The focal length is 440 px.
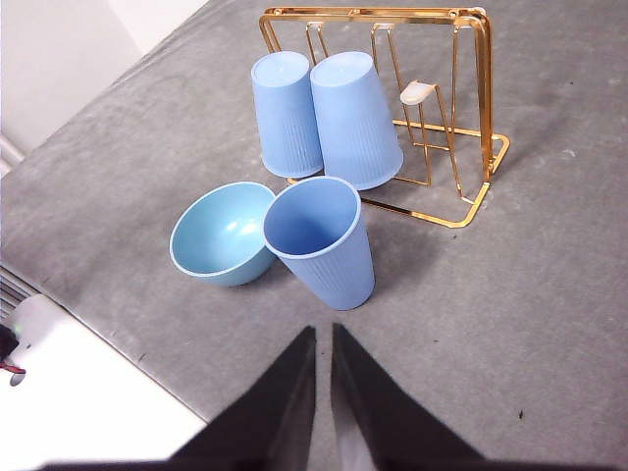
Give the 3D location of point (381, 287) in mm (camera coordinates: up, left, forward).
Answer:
(-50, -55, 413)

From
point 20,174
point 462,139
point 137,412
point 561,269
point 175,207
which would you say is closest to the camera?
point 561,269

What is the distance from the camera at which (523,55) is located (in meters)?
0.548

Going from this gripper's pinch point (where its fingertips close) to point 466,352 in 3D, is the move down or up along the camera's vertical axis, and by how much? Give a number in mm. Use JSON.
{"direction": "down", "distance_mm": 65}

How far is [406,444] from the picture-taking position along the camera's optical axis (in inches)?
2.72

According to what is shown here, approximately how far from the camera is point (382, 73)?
2.036 ft

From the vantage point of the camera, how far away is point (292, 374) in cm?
9.3

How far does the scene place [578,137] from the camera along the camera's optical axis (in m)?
0.446

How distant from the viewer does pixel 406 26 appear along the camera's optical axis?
0.672m

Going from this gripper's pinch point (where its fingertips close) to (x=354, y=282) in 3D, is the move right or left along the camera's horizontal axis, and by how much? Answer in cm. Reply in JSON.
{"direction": "right", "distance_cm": 2.7}

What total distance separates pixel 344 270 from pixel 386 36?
466 mm

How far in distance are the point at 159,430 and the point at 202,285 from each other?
0.491ft

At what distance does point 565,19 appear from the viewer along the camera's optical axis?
22.22 inches

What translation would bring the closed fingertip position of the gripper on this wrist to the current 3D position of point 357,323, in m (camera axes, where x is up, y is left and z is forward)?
(-0.051, -0.031, 0.275)

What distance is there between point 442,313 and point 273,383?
0.313 m

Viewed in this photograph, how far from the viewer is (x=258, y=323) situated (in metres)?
0.432

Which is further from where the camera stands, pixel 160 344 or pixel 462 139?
pixel 462 139

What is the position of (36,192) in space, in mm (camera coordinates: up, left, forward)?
(67, 461, 719)

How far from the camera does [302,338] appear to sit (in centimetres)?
11.3

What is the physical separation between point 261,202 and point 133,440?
10.00 inches

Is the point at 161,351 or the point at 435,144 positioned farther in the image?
the point at 435,144

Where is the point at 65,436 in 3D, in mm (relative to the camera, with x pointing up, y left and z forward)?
(-193, 244, 422)

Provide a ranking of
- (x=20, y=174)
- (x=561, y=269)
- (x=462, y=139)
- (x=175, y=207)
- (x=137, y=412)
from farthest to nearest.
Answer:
(x=20, y=174) > (x=175, y=207) > (x=462, y=139) > (x=137, y=412) > (x=561, y=269)

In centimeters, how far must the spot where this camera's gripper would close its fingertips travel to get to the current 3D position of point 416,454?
5.8

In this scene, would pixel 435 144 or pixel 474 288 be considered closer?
pixel 474 288

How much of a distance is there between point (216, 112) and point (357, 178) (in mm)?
362

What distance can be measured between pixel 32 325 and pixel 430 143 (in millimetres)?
516
